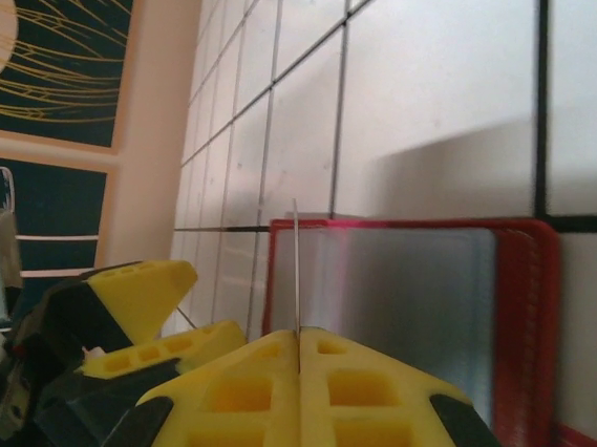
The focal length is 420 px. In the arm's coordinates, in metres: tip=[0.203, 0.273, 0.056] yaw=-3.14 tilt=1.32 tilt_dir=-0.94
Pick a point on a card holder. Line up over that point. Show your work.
Card holder: pixel (406, 300)
Where the gripper would land: (454, 355)
Error right in the image ≈ -0.016 m
Error up in the image ≈ 0.017 m
Image right, in the arm's axes = (cos(yaw), sin(yaw)) = (cos(-3.14), sin(-3.14)) = (-1.000, -0.002)
Image up, in the arm's axes = (-sin(yaw), cos(yaw)) = (0.002, -1.000)
Move = error right × image right + error up × image up = -0.016 × (-1.000, -0.002) + 0.017 × (0.002, -1.000) = (0.016, -0.017) m
New position = tip + move = (0.203, 0.273) + (0.016, -0.017) = (0.219, 0.256) m
Distance to move = √(0.016² + (-0.017)²) = 0.023 m
Lined up before moving (within 0.02 m)? 0.023 ≥ 0.02, so no
